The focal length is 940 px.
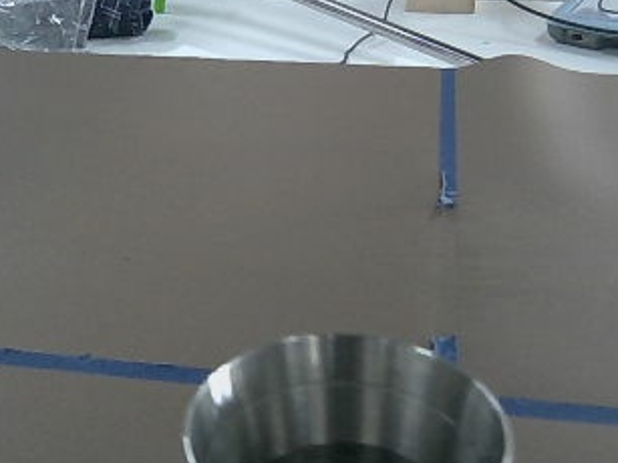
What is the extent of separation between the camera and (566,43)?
1.131 m

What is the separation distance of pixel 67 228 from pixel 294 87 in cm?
24.4

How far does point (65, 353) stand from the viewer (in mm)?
362

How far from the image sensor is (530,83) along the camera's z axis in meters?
0.653

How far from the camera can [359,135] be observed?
568 mm

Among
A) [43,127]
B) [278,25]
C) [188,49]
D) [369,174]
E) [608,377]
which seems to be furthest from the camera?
[278,25]

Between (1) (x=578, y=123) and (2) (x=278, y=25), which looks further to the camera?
(2) (x=278, y=25)

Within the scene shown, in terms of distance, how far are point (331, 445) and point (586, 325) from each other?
0.247 metres

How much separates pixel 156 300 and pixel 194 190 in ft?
0.373

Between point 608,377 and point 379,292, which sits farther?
point 379,292

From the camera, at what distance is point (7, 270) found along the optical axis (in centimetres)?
42.0

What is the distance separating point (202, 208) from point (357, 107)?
0.174 metres

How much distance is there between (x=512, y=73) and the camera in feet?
2.167

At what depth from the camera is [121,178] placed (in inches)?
20.17

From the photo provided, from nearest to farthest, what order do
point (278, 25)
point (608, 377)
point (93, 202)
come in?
point (608, 377) → point (93, 202) → point (278, 25)

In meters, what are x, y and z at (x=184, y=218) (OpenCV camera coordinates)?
(-0.062, -0.007, 0.466)

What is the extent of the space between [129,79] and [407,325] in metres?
0.369

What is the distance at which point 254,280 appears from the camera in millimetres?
411

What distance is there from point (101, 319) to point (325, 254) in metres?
0.108

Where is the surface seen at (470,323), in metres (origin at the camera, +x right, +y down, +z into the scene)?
(0.065, 0.037, 0.382)

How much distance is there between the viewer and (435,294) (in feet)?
1.317

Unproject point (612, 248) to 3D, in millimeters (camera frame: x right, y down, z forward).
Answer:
(140, 8, 439)

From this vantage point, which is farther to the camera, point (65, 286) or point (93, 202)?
point (93, 202)
